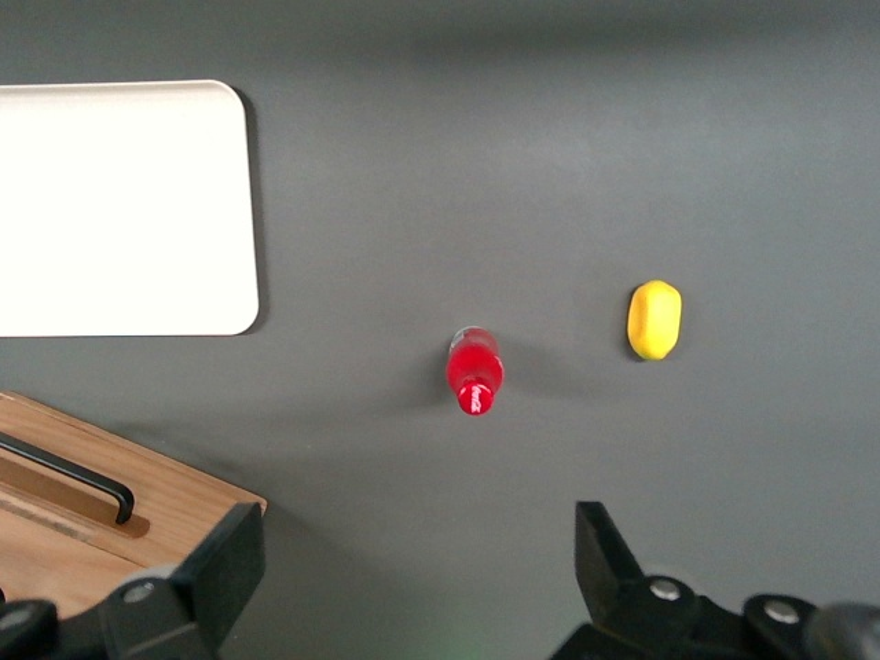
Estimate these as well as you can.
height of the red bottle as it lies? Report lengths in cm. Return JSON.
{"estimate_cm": 15.8}
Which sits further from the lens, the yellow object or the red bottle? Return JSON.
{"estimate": "yellow object"}
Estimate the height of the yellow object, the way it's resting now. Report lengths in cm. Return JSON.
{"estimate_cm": 3.9}
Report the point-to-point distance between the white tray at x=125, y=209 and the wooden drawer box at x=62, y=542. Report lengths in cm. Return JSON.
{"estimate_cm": 33.2}
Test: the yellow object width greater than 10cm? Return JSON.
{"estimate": false}
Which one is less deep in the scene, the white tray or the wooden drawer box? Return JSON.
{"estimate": "wooden drawer box"}
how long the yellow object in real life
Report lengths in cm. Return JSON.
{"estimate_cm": 8.1}
